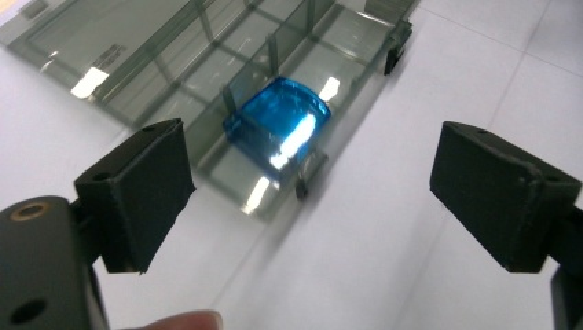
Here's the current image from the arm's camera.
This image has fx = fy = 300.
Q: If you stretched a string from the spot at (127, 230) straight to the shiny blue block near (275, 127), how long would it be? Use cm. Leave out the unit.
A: 14.1
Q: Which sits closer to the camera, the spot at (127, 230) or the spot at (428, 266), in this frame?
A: spot at (127, 230)
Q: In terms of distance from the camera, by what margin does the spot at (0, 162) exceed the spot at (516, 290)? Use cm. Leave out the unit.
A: 3.3
